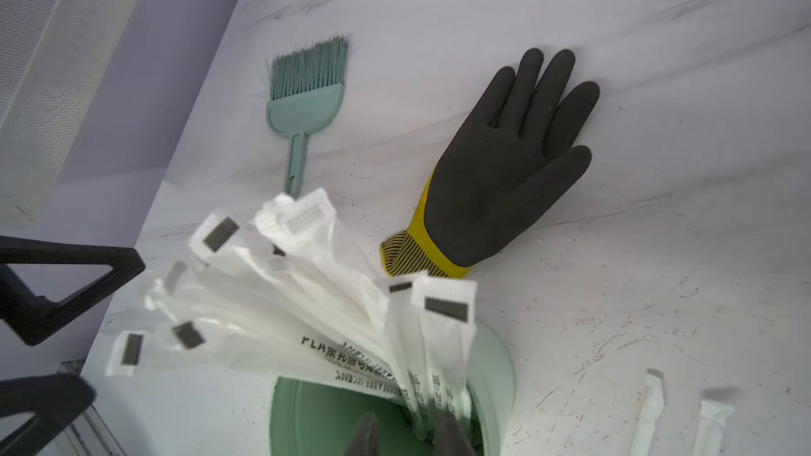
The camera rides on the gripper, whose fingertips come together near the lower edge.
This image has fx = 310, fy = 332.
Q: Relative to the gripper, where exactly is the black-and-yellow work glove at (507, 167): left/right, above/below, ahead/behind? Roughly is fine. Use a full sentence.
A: In the end effector's own frame, reaching the black-and-yellow work glove at (507, 167) takes a move of 3 inches to the right, 1 inch up and 8 inches forward.
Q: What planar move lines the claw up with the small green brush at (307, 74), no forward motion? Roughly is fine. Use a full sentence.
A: Pointing the fingers straight at the small green brush at (307, 74) calls for a shift of 5 inches to the left and 4 inches up.
